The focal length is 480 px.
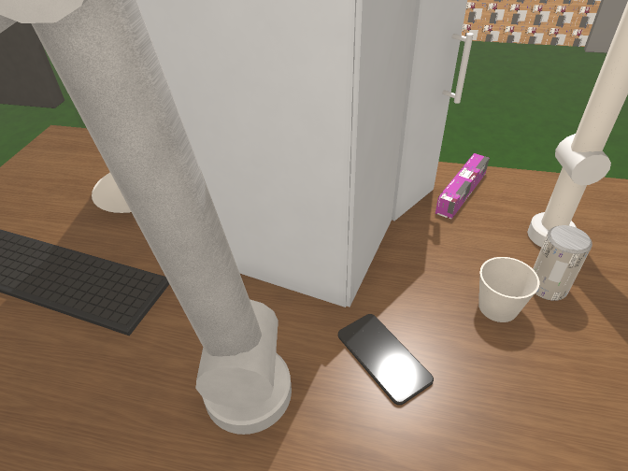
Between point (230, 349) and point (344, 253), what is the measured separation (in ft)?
0.829

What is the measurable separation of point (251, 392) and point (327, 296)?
0.869ft

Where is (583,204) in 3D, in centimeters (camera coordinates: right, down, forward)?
(57.1, -6.6, 102.7)

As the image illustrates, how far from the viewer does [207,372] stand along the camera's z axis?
0.583 m

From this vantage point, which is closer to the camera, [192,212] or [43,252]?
[192,212]

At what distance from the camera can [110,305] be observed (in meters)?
0.831

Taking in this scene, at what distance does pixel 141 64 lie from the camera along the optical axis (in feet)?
1.175

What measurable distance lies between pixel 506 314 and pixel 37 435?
28.92 inches

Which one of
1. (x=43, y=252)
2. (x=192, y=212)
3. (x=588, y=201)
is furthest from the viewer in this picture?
(x=588, y=201)

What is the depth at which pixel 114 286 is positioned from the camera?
34.14 inches

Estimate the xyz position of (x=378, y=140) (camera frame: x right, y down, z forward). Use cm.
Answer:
(9.5, -14.2, 71.7)

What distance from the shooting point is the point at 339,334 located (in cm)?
78.6

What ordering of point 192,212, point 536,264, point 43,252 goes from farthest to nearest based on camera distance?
point 43,252 > point 536,264 > point 192,212

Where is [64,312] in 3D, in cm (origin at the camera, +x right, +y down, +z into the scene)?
(-44.1, 13.6, 83.4)

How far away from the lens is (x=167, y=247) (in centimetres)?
46.1

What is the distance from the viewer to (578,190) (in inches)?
33.33

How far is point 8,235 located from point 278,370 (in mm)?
667

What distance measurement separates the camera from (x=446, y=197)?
983 millimetres

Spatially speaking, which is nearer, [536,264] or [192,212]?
[192,212]

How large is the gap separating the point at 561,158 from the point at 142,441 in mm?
811

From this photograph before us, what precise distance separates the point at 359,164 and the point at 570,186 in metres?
0.431

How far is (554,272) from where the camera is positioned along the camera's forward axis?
2.603ft
